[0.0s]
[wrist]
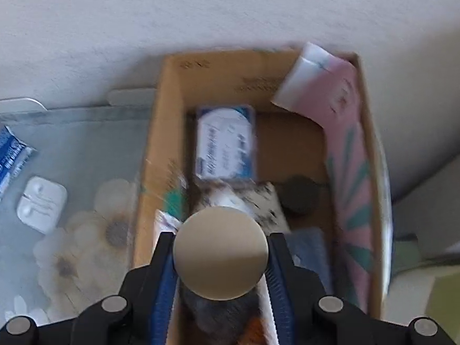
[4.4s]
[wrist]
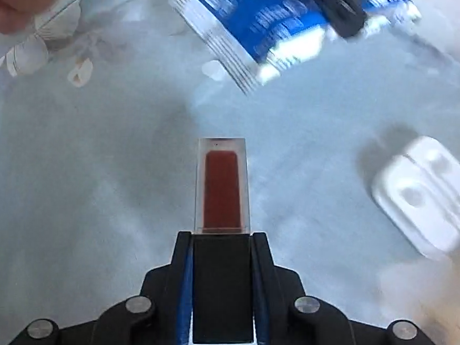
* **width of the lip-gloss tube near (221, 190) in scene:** 19 mm
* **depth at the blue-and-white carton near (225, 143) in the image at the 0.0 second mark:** 295 mm
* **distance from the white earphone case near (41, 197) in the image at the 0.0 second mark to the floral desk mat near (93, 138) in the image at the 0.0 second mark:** 93 mm
